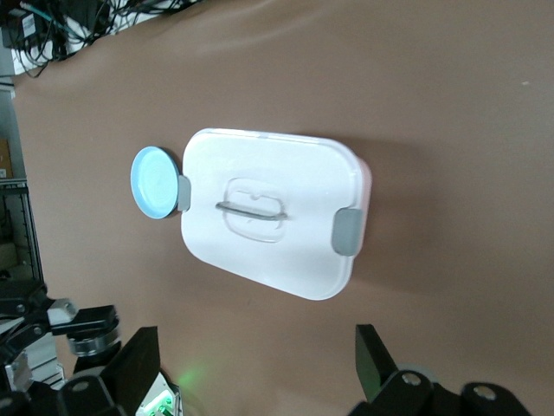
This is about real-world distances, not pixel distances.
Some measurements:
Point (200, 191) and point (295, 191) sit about 189 millimetres from each other.
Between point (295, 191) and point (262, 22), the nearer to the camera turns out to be point (295, 191).
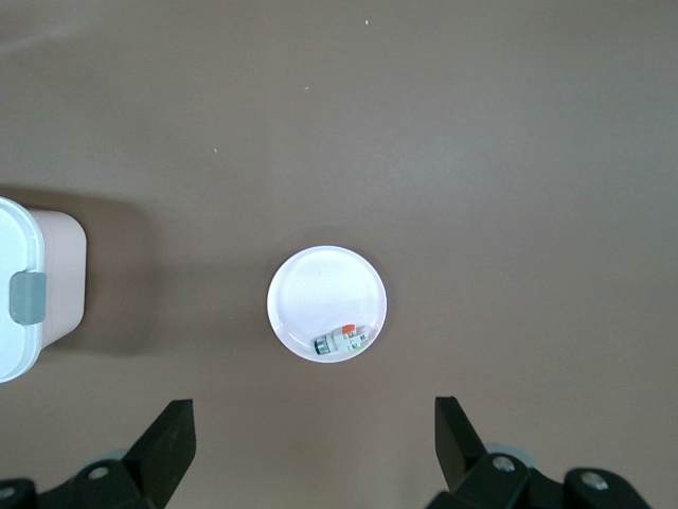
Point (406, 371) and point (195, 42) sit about 601 millimetres from each other.
